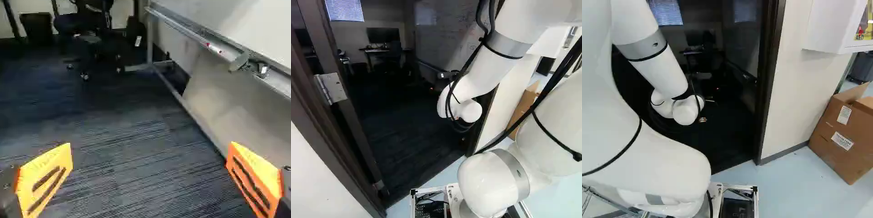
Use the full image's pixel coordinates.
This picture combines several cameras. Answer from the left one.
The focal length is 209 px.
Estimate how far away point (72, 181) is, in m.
1.19
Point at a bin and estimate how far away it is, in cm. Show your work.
Location: (37, 29)
Edges: (34, 13), (38, 46)
Apparent size = √((38 - 34)² + (46 - 13)²) = 33 px
True size ≈ 42.7 cm
Distance = focal length × true size / apparent size = 209 × 42.7 / 33 = 270.4 cm
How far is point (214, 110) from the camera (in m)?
1.43
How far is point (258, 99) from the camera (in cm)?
107.6
